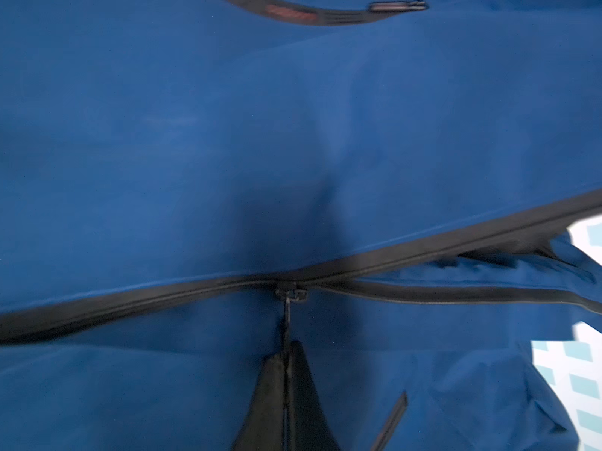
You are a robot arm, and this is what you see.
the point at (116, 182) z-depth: 0.09 meters
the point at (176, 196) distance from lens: 0.09 meters
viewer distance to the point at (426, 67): 0.12 meters
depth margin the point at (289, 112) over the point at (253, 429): 0.05 meters
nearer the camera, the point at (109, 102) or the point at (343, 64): the point at (109, 102)
